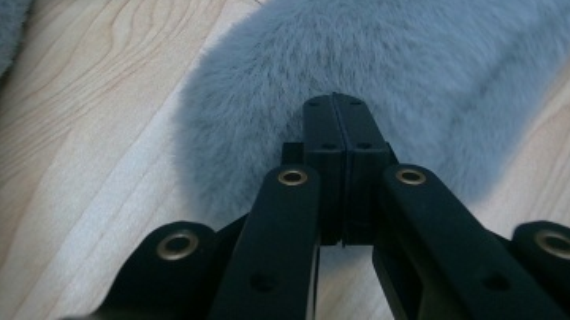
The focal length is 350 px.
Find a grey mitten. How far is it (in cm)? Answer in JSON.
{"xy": [433, 27], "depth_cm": 12.7}
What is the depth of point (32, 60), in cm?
13.2
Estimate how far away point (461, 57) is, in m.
0.12
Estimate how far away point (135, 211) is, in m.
0.11
